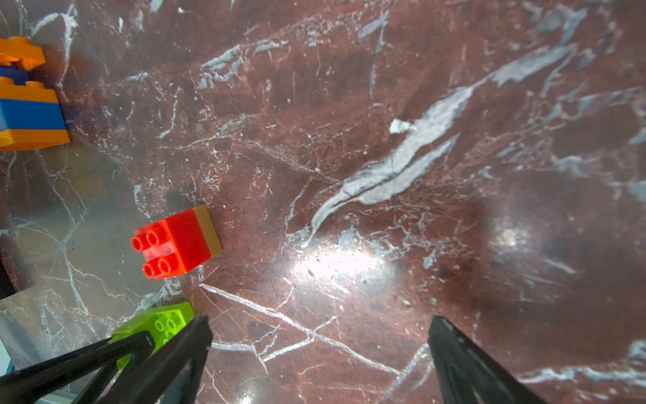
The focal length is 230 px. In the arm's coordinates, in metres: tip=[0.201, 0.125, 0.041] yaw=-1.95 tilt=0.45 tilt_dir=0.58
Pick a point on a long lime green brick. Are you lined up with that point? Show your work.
Long lime green brick: at (164, 320)
Going straight down, the gripper lands at: (342, 282)
Gap right in the image ≈ -0.141 m
Gap up in the image ≈ -0.057 m
Image right, in the arm's axes = (cos(yaw), sin(yaw)) = (cos(-1.95), sin(-1.95)) = (-0.370, -0.929)
Image up, in the arm's axes = (-sin(yaw), cos(yaw)) = (0.929, -0.370)
Move = gap right × image right + gap up × image up = -0.141 × (-0.370, -0.929) + (-0.057) × (0.929, -0.370) = (-0.001, 0.152) m
Target = tip + move = (0.201, 0.125) + (-0.001, 0.152) = (0.200, 0.277) m
Length of the move = √((-0.001)² + 0.152²) = 0.152 m
Lined up (within 0.02 m)? 0.152 ≥ 0.02, so no
